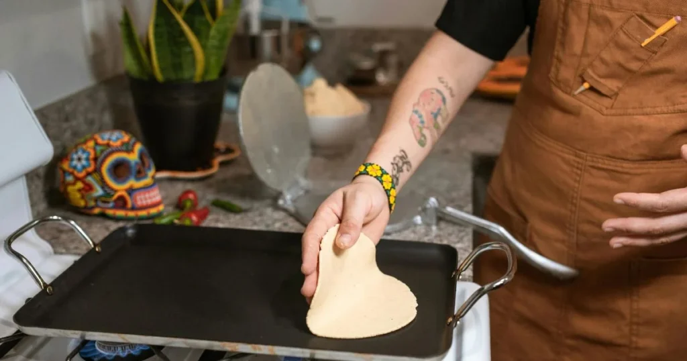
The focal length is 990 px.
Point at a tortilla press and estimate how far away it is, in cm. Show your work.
Position in the image: (292, 146)
Opposite edges: (241, 88), (385, 233)
Apparent span = √((385 − 241)² + (233 − 88)²) = 204 px
True span ≈ 28.7 cm
Depth = focal length × true span / apparent span = 990 × 28.7 / 204 = 139.3 cm
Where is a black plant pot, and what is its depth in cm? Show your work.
Position in the image: (179, 120)
Opposite edges: (164, 82), (198, 169)
Apparent span = √((198 − 164)² + (169 − 82)²) = 93 px
True span ≈ 13.3 cm
Depth = focal length × true span / apparent span = 990 × 13.3 / 93 = 141.6 cm
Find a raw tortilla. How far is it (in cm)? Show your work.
Position in the image: (356, 294)
Opposite edges: (319, 256), (396, 329)
Apparent span = √((396 − 319)² + (329 − 256)²) = 106 px
True span ≈ 11.4 cm
Depth = focal length × true span / apparent span = 990 × 11.4 / 106 = 106.5 cm
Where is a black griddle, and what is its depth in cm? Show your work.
Position in the image: (231, 293)
Opposite edges: (38, 293), (454, 300)
Apparent span = √((454 − 38)² + (300 − 293)²) = 416 px
True span ≈ 45.9 cm
Depth = focal length × true span / apparent span = 990 × 45.9 / 416 = 109.2 cm
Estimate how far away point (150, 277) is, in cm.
113.0
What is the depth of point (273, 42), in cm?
179.5
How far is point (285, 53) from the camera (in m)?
1.833
